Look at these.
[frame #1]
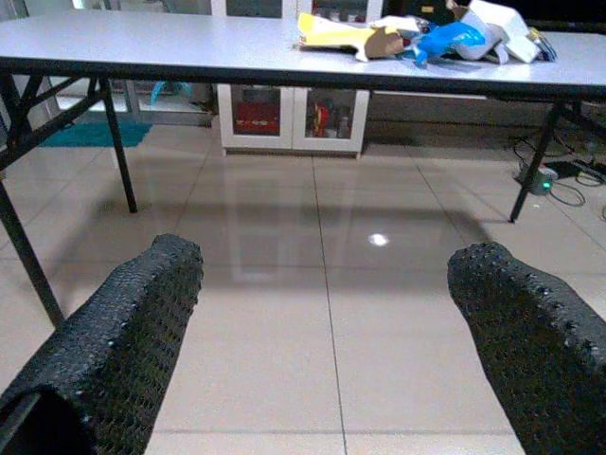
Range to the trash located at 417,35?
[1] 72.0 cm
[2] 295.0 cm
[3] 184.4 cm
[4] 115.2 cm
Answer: 1
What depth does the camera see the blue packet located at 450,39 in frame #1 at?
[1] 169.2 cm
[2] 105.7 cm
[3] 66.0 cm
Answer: 3
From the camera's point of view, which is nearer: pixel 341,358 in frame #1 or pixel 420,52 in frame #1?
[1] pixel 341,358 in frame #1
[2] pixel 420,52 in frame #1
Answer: 2
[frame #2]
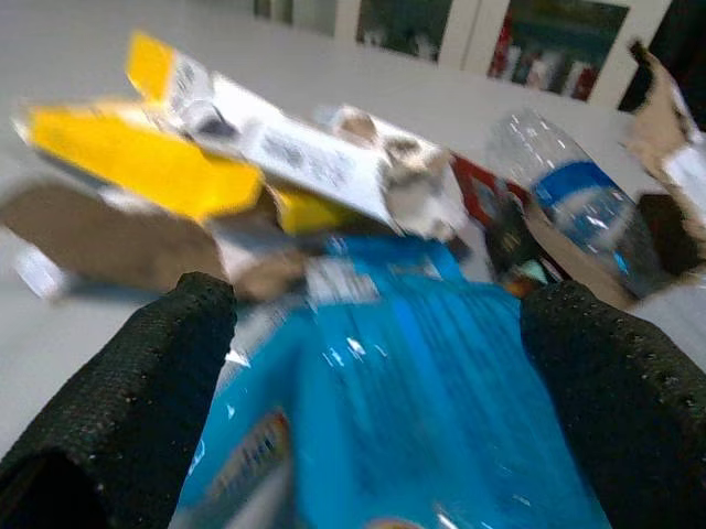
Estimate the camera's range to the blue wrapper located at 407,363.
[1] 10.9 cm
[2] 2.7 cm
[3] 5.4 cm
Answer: 1
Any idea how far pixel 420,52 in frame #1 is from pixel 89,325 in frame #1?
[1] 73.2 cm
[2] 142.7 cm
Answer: 1
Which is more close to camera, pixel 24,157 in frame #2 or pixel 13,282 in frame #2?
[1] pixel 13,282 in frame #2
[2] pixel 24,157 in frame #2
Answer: 1
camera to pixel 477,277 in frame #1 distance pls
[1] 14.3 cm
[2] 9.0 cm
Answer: 2
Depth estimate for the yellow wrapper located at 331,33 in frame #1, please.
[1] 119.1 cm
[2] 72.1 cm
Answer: 2
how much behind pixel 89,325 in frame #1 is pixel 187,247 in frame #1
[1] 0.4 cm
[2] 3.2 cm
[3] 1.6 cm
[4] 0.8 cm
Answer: 2
